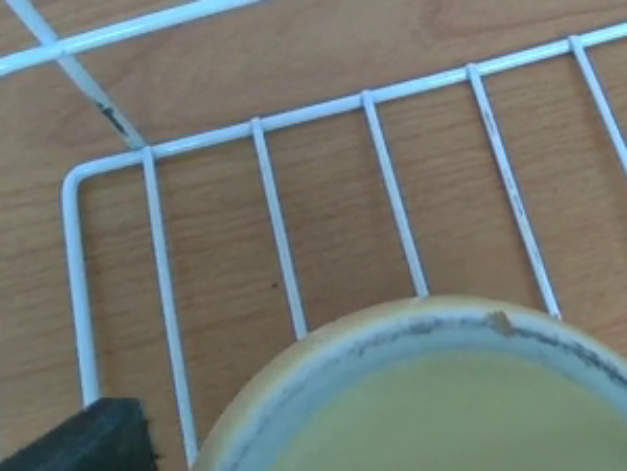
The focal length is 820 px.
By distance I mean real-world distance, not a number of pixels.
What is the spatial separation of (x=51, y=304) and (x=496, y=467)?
15.8 cm

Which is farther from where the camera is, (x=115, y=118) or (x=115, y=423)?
(x=115, y=118)

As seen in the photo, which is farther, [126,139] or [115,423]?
[126,139]

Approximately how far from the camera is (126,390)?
215 millimetres

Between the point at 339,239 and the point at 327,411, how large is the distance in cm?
12.6

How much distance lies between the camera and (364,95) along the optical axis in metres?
0.222

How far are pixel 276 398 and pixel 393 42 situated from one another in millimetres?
156

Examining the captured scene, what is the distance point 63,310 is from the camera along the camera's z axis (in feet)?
0.730

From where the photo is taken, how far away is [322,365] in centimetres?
9.1

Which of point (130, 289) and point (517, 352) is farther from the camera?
point (130, 289)

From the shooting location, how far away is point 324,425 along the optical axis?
9.0 centimetres

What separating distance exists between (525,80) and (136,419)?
6.12 inches

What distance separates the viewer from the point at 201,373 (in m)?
0.213

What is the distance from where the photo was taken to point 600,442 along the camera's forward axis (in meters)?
0.091

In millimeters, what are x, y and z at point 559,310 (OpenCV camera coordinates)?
(62, 19, 202)

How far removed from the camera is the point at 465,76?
220mm

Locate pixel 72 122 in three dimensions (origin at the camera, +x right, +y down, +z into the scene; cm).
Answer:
(-6.6, -3.2, 23.5)

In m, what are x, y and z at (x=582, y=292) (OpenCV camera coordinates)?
(0.068, 0.014, 0.203)

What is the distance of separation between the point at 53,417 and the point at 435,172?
113mm

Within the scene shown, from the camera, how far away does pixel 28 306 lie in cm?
22.4
